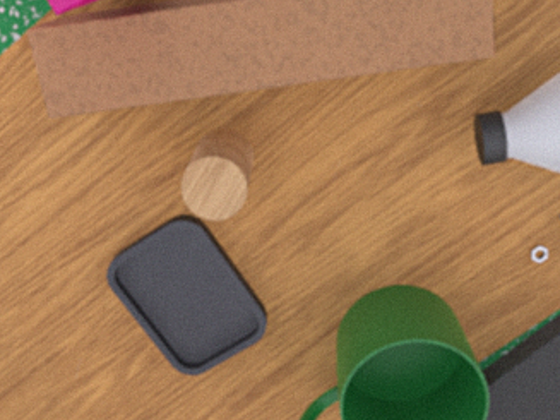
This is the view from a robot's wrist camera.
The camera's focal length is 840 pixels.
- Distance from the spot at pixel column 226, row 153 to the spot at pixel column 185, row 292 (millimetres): 124
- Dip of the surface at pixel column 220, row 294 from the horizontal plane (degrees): 0
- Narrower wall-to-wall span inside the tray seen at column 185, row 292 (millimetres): 63
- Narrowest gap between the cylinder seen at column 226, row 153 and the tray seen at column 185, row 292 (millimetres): 26
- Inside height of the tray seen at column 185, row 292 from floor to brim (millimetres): 9
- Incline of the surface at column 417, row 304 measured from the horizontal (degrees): 89
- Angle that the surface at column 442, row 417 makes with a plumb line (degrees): 1
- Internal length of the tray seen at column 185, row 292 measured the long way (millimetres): 88
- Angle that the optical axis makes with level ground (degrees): 72
